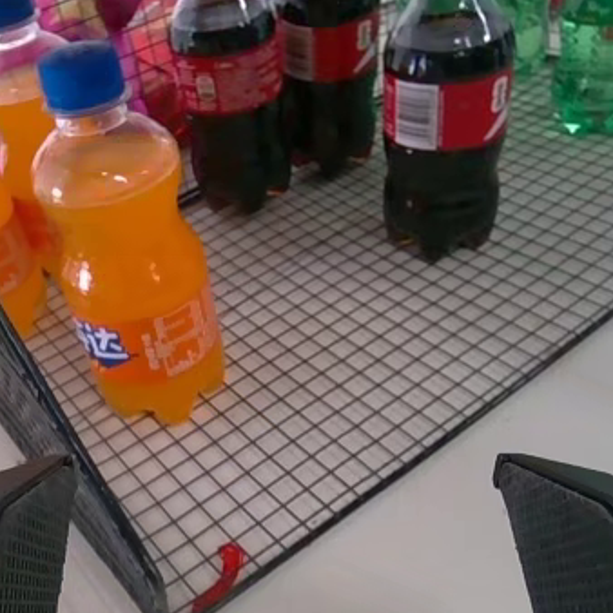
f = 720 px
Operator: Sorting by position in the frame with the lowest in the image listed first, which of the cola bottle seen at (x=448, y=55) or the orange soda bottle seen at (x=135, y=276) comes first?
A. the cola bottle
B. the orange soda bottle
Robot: B
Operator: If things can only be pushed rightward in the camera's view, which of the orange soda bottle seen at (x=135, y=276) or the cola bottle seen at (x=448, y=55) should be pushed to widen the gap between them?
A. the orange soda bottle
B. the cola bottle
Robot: B
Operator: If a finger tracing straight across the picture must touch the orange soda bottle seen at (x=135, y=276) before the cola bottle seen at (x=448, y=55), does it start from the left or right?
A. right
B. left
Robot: B
